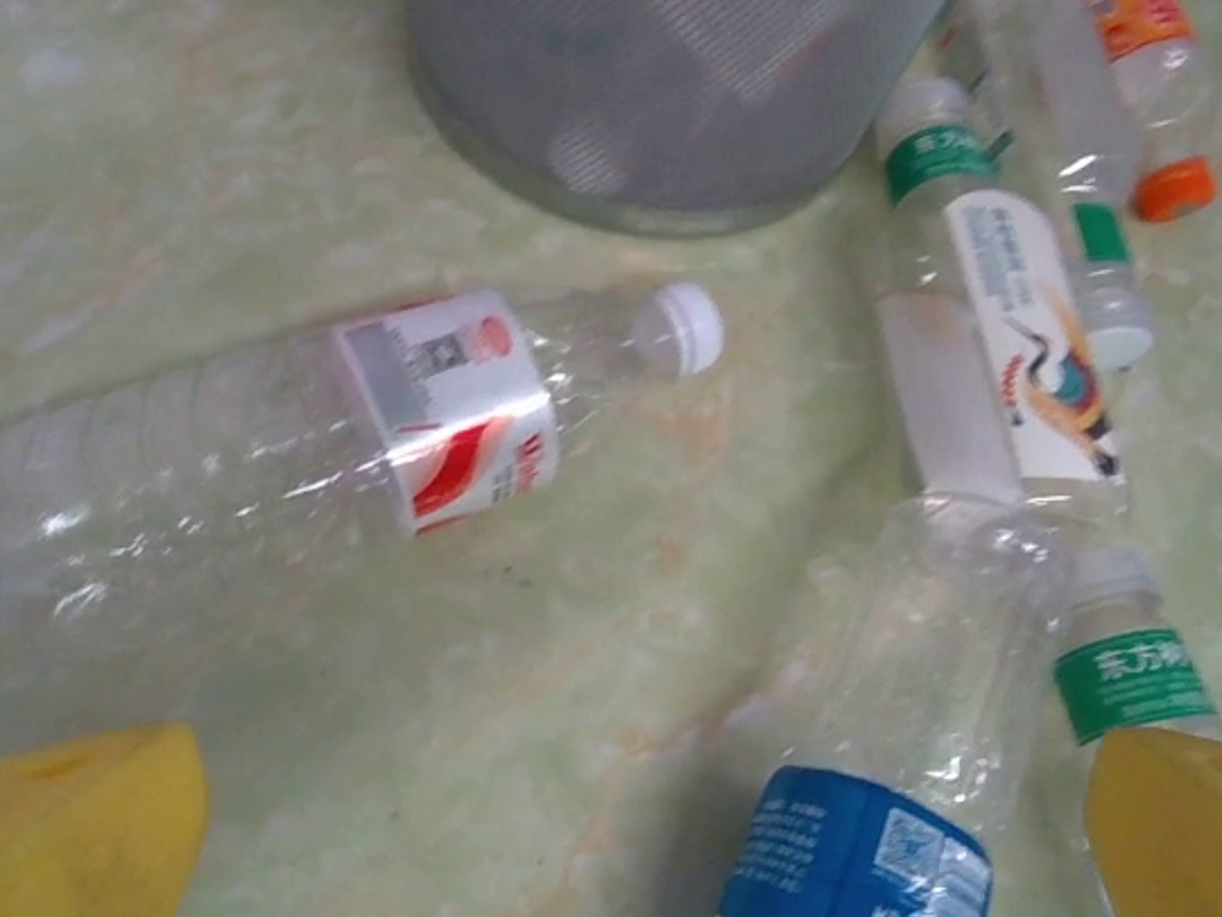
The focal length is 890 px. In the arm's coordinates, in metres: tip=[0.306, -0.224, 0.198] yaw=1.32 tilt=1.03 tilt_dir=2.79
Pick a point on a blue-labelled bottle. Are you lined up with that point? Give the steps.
Blue-labelled bottle: pixel (872, 827)
Spot straight below the gripper: (534, 852)
Error right in the image ≈ 0.078 m
Error up in the image ≈ 0.003 m
Image right, in the arm's axes = (cos(yaw), sin(yaw)) = (cos(1.32), sin(1.32)) = (0.248, 0.969)
Image up, in the arm's axes = (-sin(yaw), cos(yaw)) = (-0.969, 0.248)
Move = error right × image right + error up × image up = 0.078 × (0.248, 0.969) + 0.003 × (-0.969, 0.248) = (0.016, 0.076) m
Target = tip + move = (0.306, -0.224) + (0.016, 0.076) = (0.322, -0.148) m
Distance to move = √(0.016² + 0.076²) = 0.078 m
Lined up (within 0.02 m)? 0.078 ≥ 0.02, so no
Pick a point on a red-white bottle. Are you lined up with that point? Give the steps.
Red-white bottle: pixel (431, 422)
Spot straight below the gripper: (534, 852)
Error right in the image ≈ -0.039 m
Error up in the image ≈ 0.103 m
Image right, in the arm's axes = (cos(yaw), sin(yaw)) = (cos(1.32), sin(1.32)) = (0.248, 0.969)
Image up, in the arm's axes = (-sin(yaw), cos(yaw)) = (-0.969, 0.248)
Move = error right × image right + error up × image up = -0.039 × (0.248, 0.969) + 0.103 × (-0.969, 0.248) = (-0.109, -0.012) m
Target = tip + move = (0.306, -0.224) + (-0.109, -0.012) = (0.197, -0.236) m
Distance to move = √((-0.109)² + (-0.012)²) = 0.110 m
Lined up (within 0.02 m)? 0.110 ≥ 0.02, so no
